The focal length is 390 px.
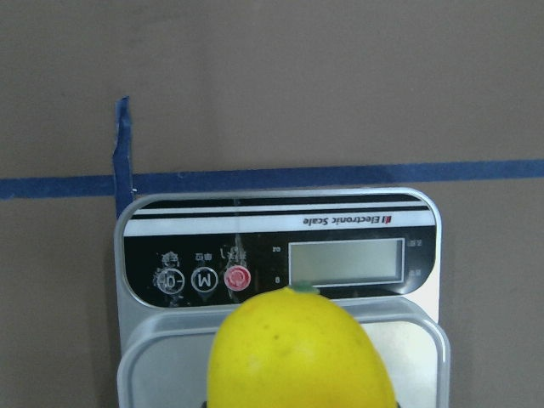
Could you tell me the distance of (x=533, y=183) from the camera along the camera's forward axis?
0.203 meters

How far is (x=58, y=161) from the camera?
0.182 metres

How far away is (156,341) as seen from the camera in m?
0.160

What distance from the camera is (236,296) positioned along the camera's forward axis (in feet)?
0.571

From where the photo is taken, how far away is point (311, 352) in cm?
11.8

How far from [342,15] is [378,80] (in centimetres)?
3.4

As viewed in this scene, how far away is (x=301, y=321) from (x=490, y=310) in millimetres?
136

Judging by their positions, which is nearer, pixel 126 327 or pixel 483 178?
pixel 126 327

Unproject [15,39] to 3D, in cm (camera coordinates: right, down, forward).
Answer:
(-11.3, -7.3, 17.3)

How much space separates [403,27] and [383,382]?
157 mm

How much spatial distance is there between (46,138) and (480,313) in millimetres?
232

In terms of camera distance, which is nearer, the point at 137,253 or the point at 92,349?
the point at 137,253

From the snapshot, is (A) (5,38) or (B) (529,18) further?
(B) (529,18)

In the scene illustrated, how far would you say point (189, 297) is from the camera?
172 mm

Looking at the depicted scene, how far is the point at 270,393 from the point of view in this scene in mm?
114

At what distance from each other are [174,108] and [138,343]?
10.4 centimetres

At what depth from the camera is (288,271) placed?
175 mm

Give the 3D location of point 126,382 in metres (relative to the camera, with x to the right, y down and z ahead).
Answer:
(-0.059, 0.072, 0.160)

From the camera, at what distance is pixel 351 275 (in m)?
0.178

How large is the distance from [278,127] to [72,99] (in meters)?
0.095

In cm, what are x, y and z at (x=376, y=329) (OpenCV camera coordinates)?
(4.3, 5.1, 16.4)
